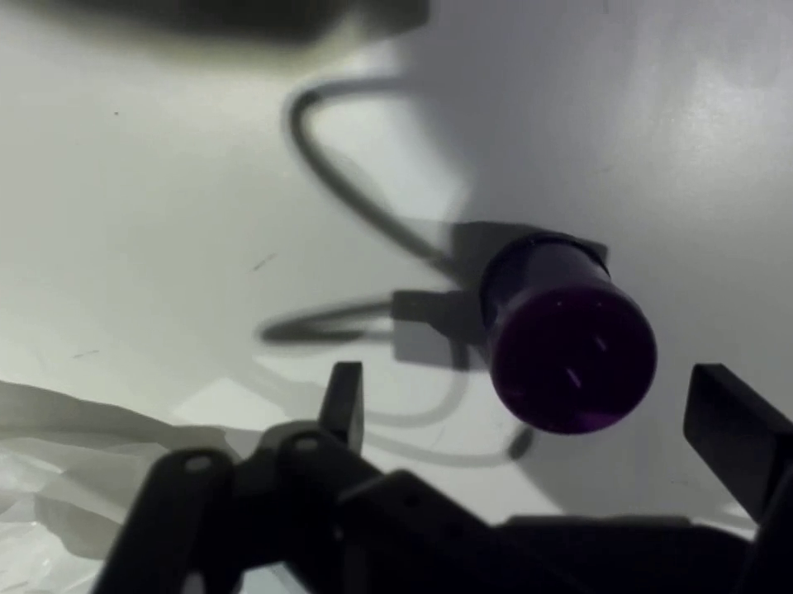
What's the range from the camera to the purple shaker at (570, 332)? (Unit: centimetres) 15.8
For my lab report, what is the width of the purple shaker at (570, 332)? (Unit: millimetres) 41
